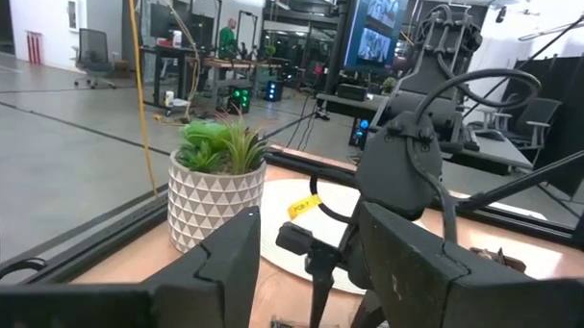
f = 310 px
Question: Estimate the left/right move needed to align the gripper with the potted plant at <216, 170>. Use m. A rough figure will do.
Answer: left: 0.09

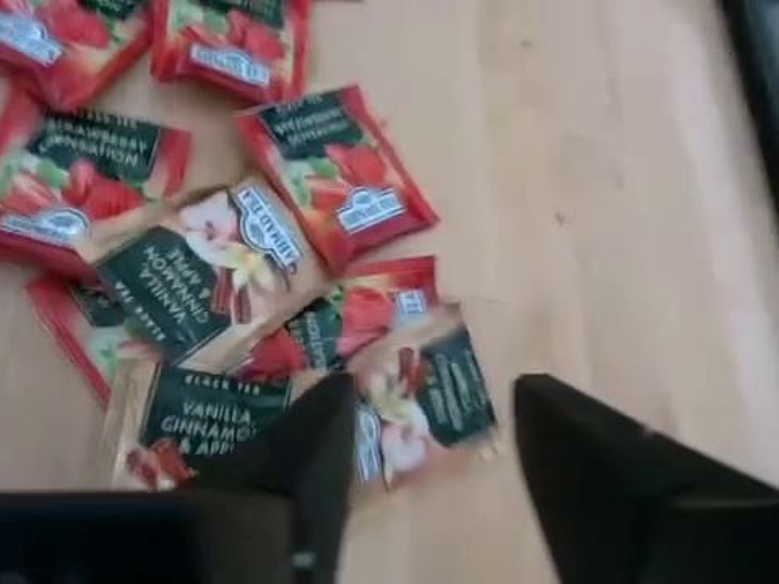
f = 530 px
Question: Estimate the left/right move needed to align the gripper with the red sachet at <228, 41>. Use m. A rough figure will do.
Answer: left: 0.08

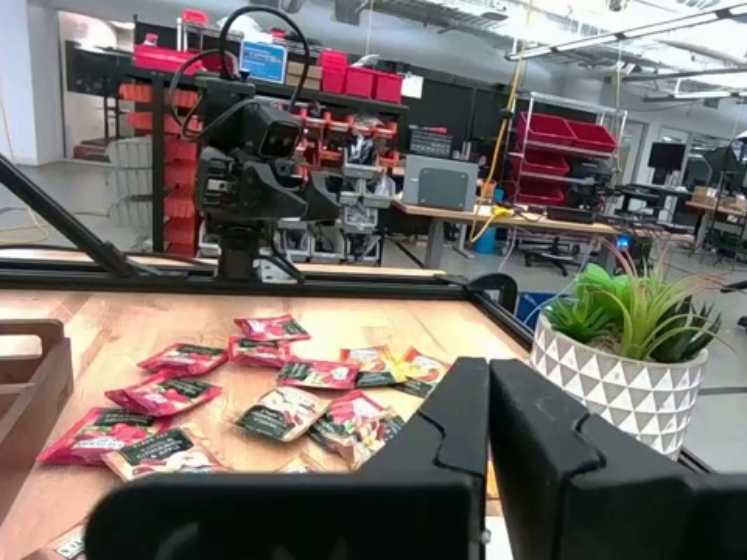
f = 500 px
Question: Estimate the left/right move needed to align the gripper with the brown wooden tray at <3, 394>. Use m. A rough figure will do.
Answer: left: 0.30

